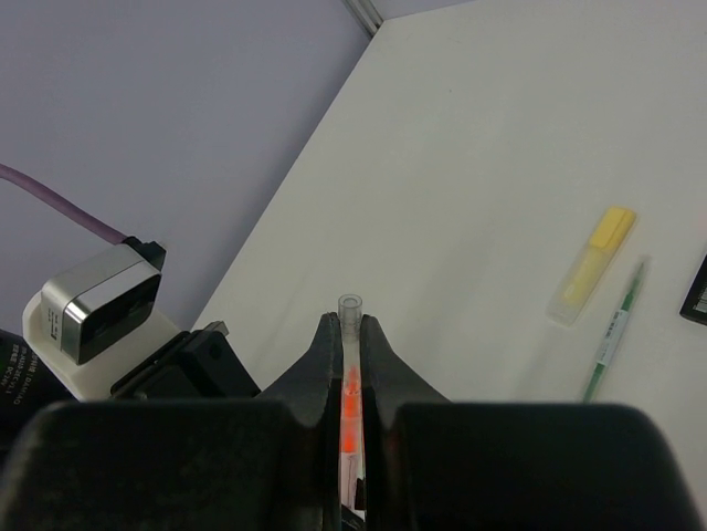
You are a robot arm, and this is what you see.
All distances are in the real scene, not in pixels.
The spot at column 268, row 303 lies at a distance from the spot at column 661, row 230 of about 0.482 m.
The scene depth at the spot at column 159, row 124 is 0.652 m.
The spot at column 86, row 256 is at a depth of 0.635 m.
The distance between the lens and the spot at column 268, row 303 is 0.636 m.
In terms of distance to the camera, between the spot at column 661, row 230 and the spot at column 671, row 472 the larger belongs to the spot at column 661, row 230.
As far as I can tell, the spot at column 217, row 251 is 0.768 m from the camera.
As far as I can tell, the spot at column 303, row 148 is 0.826 m from the camera.
The distance of the spot at column 159, row 124 from the spot at column 671, row 472 is about 0.739 m.
